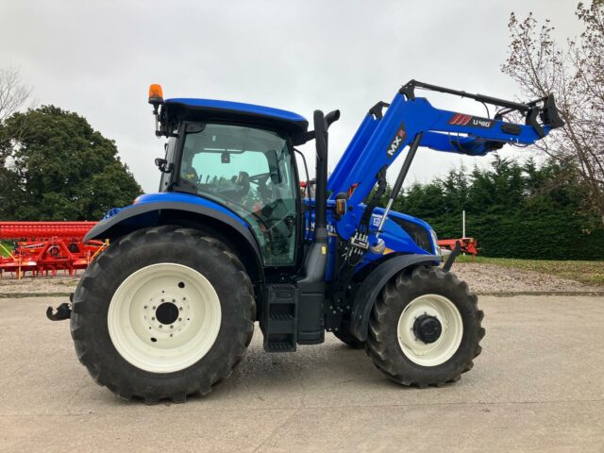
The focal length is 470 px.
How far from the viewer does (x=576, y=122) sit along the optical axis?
11578 mm

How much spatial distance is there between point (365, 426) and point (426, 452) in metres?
0.48

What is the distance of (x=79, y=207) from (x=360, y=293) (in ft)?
99.2

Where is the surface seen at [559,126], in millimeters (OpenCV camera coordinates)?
(2681, -1038, 4941)

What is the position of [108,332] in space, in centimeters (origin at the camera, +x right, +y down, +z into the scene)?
(-143, 78, 349)

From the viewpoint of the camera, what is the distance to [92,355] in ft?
11.3

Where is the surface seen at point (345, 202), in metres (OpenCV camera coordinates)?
(0.39, -0.22, 4.23)

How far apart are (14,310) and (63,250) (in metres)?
4.95

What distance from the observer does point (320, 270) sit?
4047mm

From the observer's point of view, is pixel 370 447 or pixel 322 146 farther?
pixel 322 146

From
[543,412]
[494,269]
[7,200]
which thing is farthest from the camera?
[7,200]

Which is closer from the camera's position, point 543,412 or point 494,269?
point 543,412

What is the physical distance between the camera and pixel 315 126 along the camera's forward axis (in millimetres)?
4020

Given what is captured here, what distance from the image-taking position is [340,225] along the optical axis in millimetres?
4414

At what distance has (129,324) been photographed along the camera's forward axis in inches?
143

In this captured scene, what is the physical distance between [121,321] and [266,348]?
3.76 ft

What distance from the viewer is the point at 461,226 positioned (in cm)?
2238

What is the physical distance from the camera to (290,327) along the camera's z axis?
3.86 m

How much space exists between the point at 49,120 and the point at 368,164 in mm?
34071

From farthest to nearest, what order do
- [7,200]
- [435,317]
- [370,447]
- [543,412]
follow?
[7,200], [435,317], [543,412], [370,447]

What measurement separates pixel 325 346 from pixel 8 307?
19.3ft

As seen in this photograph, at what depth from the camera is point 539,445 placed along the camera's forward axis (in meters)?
2.92

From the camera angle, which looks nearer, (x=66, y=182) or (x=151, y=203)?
(x=151, y=203)
